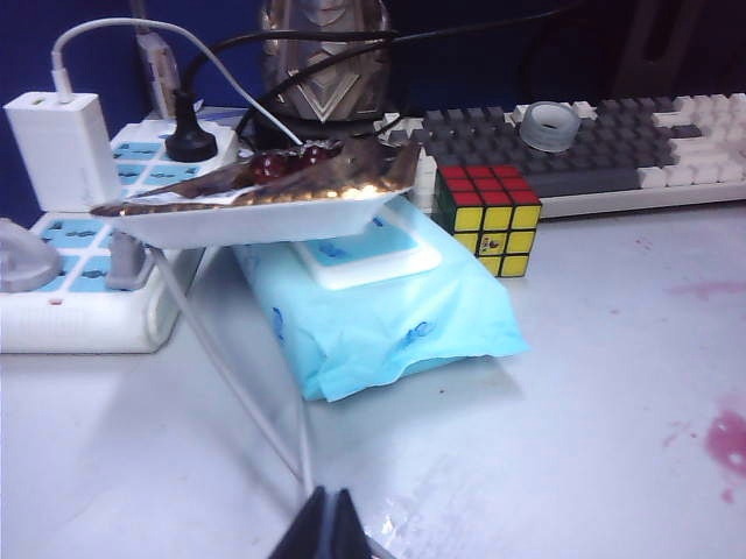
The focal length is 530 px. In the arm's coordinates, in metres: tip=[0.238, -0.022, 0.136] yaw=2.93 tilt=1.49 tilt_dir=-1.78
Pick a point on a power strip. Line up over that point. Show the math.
Power strip: pixel (70, 268)
Going straight down, the gripper lands: below the image
Error right in the image ≈ -0.168 m
Error up in the image ≈ 0.192 m
Image right, in the arm's axes = (cos(yaw), sin(yaw)) = (cos(2.93), sin(2.93)) = (-0.978, 0.210)
Image up, in the arm's axes = (-sin(yaw), cos(yaw)) = (-0.210, -0.978)
Move = error right · image right + error up · image up = -0.168 · (-0.978, 0.210) + 0.192 · (-0.210, -0.978) = (0.124, -0.223) m
Target = tip + move = (0.238, -0.022) + (0.124, -0.223) = (0.362, -0.245) m
Distance to move = √(0.124² + (-0.223)²) = 0.255 m
Already lined up (within 0.02 m)? 0.255 ≥ 0.02, so no
